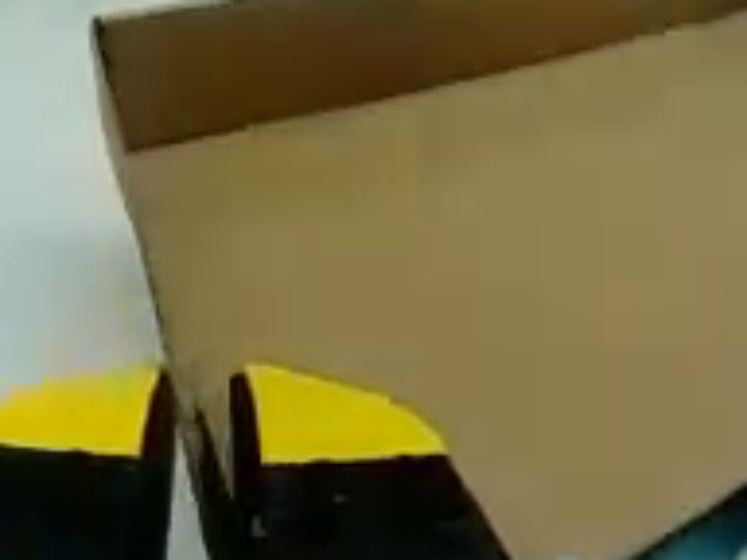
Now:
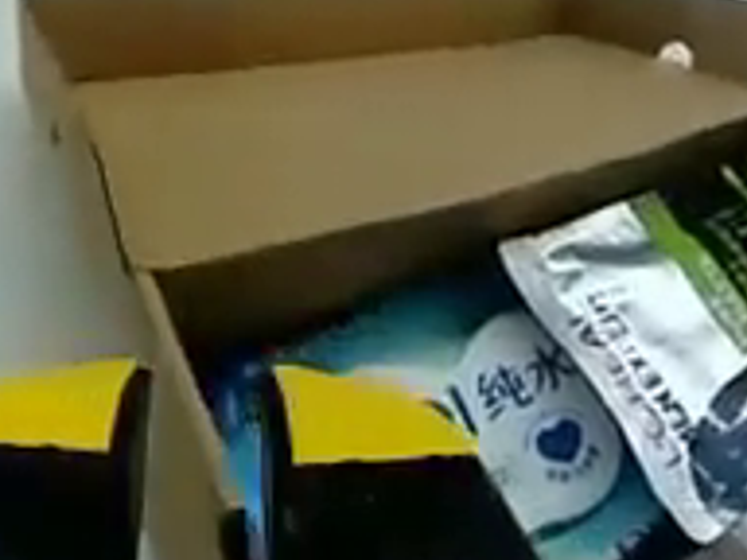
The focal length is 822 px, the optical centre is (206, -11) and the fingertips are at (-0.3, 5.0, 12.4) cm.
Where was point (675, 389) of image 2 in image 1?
out of view
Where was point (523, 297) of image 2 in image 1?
out of view
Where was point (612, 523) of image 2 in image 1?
out of view
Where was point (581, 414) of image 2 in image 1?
out of view
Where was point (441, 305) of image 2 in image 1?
[708, 538]
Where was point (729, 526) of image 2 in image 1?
out of view
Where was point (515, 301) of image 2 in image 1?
out of view
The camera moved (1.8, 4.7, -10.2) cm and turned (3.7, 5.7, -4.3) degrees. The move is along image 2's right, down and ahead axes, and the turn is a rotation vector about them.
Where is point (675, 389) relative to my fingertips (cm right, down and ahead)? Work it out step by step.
Same point in image 1: out of view, so can't triangulate
Estimated depth ≈ 19.6 cm
Right of the camera ≈ 14.1 cm
Down from the camera ≈ 12.0 cm
Offset = (right, down, depth) - fingertips = (14.1, 12.0, 19.6) - (-0.3, 5.0, 12.4) = (14.4, 7.0, 7.2) cm
Between the fingers? no
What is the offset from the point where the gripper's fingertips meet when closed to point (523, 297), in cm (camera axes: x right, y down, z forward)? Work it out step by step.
Same point in image 1: out of view, so can't triangulate
Estimated depth ≈ 24.0 cm
Right of the camera ≈ 10.3 cm
Down from the camera ≈ 10.0 cm
Offset = (right, down, depth) - fingertips = (10.3, 10.0, 24.0) - (-0.3, 5.0, 12.4) = (10.6, 5.0, 11.6) cm
Between the fingers? no
